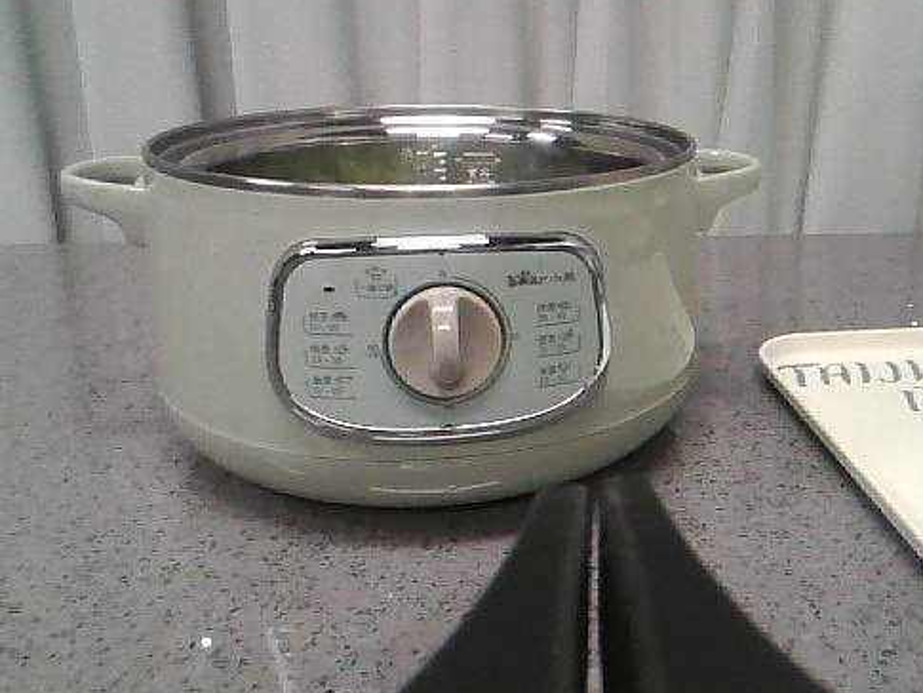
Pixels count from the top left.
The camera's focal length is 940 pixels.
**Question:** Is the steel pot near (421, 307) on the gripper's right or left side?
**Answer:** Left, no doubt.

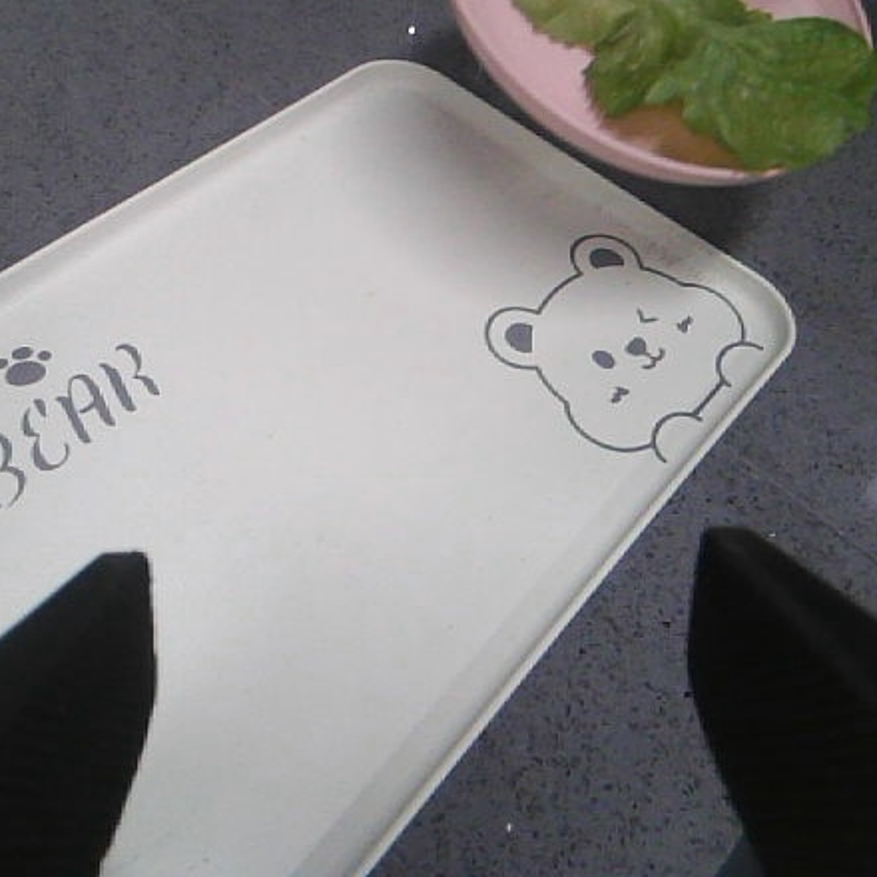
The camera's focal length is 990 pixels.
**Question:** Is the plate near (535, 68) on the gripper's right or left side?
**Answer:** Right, no doubt.

